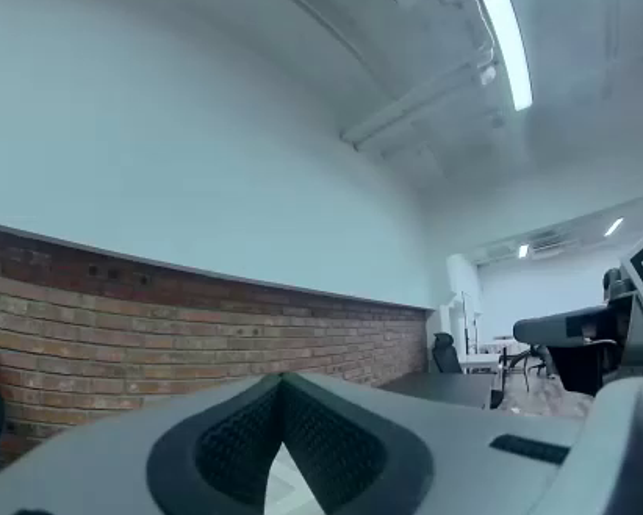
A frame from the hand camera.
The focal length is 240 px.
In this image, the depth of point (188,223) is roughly 79 cm.
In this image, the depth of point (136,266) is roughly 72 cm.
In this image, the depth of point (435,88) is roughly 152 cm.
